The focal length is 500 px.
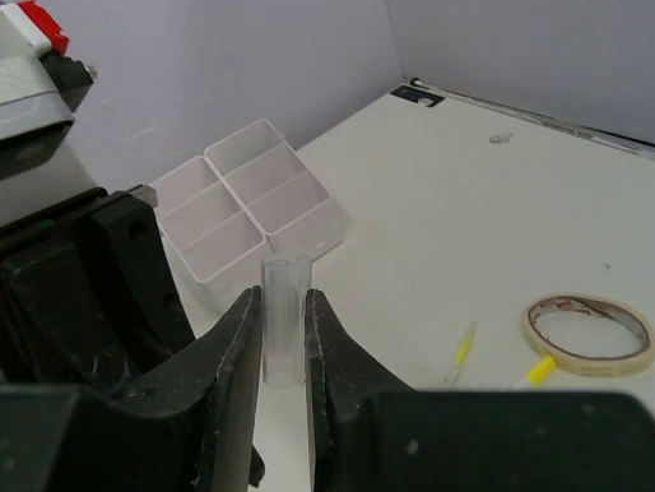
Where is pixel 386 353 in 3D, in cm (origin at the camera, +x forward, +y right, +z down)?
(50.3, 5.9, 10.8)

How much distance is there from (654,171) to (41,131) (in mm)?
629

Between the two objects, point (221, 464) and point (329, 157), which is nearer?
point (221, 464)

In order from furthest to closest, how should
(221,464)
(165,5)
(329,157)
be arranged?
(329,157), (165,5), (221,464)

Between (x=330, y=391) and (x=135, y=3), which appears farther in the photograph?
(x=135, y=3)

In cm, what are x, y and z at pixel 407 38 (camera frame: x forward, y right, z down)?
(88.3, 14.0, -36.5)

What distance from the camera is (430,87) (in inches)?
34.47

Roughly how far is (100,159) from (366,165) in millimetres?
396

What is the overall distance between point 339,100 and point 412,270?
445mm

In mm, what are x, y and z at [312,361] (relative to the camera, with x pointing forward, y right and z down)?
(91, -3, 21)

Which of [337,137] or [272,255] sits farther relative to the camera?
[337,137]

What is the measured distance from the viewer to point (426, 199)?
658 mm

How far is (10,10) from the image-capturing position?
6.19 inches

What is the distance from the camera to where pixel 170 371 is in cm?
8.4

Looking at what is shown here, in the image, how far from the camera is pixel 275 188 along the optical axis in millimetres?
660

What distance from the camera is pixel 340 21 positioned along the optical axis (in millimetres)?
834

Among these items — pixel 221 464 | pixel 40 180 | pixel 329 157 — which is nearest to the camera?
pixel 221 464

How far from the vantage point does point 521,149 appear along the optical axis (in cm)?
67.5

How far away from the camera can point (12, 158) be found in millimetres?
154

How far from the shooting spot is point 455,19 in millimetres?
765

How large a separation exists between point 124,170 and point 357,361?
74.2cm

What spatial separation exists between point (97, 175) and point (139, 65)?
172mm

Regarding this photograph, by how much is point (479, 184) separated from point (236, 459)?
0.611 meters
